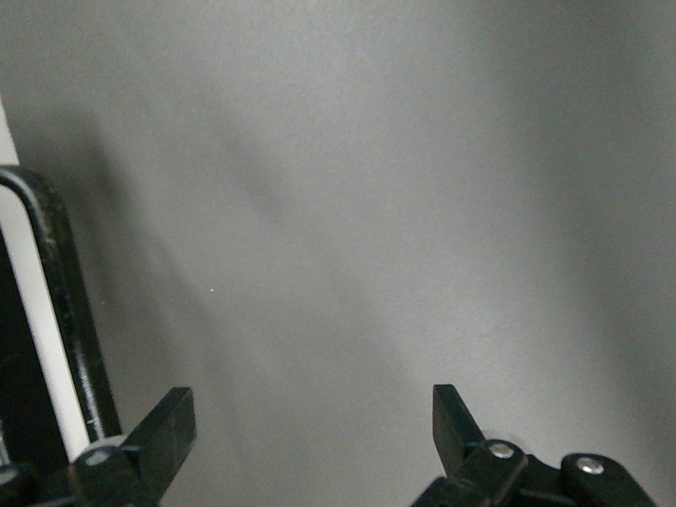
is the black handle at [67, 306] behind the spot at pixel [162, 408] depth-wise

Yes

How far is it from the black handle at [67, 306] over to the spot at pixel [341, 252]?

186mm

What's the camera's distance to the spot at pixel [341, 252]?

308mm

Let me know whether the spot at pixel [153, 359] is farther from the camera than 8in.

Yes

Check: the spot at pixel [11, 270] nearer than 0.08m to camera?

No

